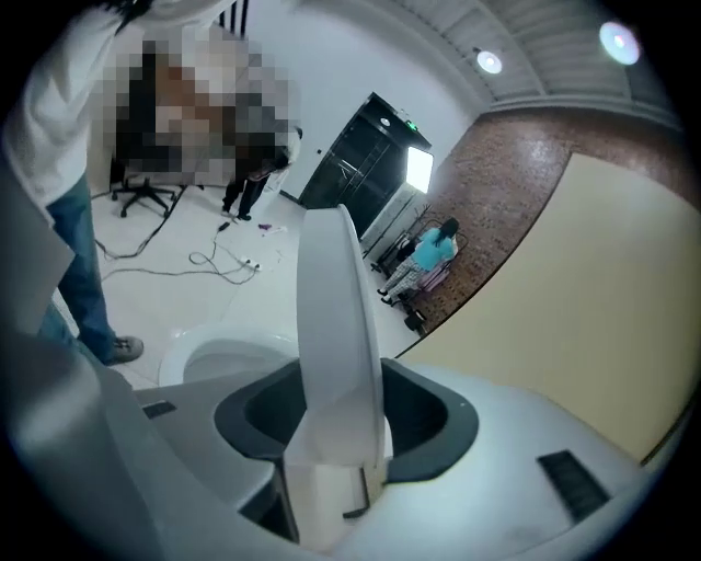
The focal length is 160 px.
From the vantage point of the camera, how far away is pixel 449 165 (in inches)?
121.36

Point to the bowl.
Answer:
(214, 356)

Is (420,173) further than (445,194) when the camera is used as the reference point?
No

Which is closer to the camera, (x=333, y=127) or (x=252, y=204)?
(x=252, y=204)

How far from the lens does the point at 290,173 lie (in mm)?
3254

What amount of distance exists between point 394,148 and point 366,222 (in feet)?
6.42

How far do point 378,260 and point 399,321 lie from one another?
1623 mm

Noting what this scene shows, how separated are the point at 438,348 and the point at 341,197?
389.0cm

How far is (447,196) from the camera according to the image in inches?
111.62

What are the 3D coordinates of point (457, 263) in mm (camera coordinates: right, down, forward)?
(1638, -221, 2191)

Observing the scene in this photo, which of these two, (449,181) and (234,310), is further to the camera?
(449,181)

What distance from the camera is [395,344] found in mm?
1736

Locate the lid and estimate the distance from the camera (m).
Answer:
(334, 330), 0.094 m

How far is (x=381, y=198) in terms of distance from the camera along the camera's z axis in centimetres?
388.4

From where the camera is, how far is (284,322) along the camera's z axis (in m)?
1.07

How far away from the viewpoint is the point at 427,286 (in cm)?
229.5

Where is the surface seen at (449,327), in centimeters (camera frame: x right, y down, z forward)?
(42.9, 20.3, 61.4)

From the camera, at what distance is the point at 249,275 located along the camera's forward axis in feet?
3.82

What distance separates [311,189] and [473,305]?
391.8 cm
